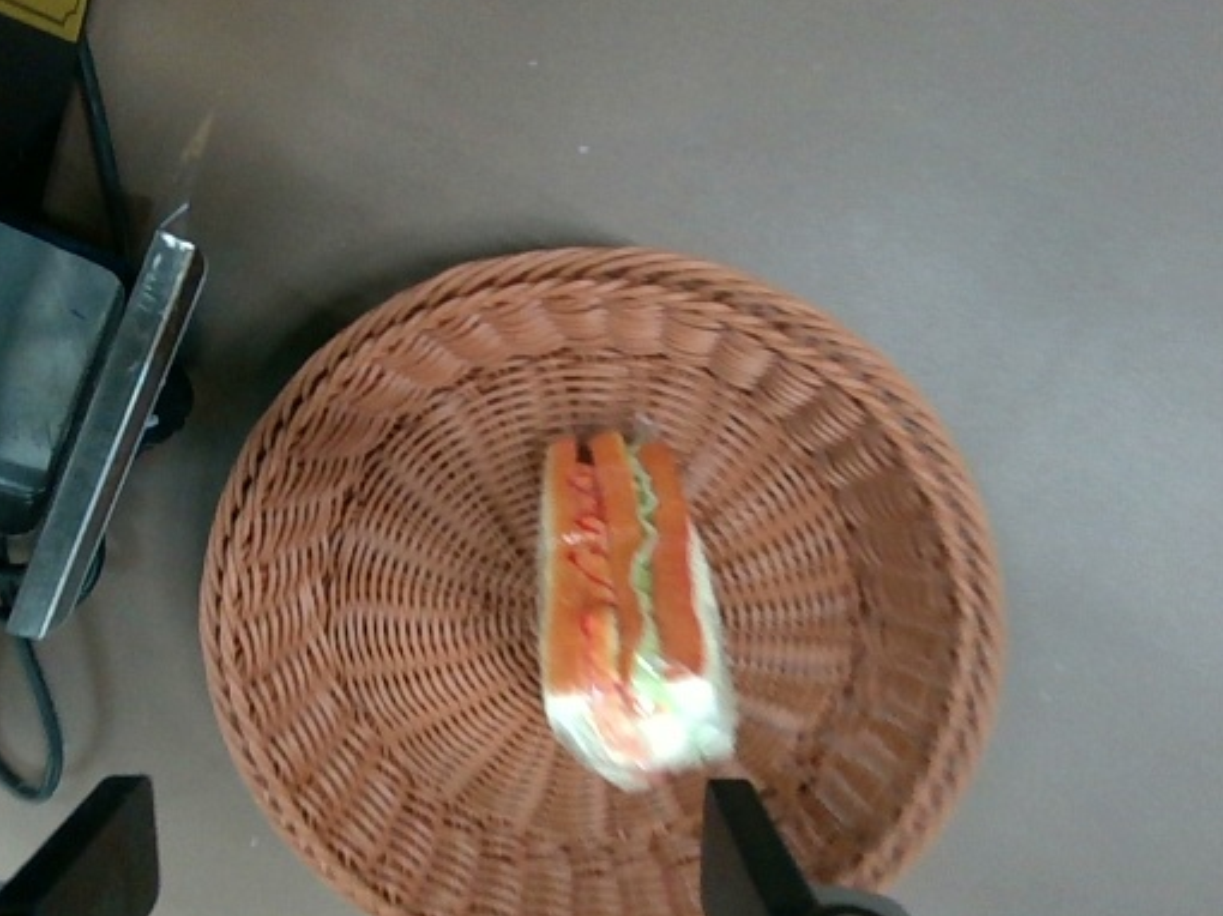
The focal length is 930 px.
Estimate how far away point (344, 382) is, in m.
0.32
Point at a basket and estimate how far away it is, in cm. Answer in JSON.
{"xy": [377, 651], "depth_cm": 39.5}
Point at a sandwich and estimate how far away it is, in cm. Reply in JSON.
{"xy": [629, 600], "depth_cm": 28.0}
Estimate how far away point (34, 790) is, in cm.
44.0
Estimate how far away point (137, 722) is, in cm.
42.9
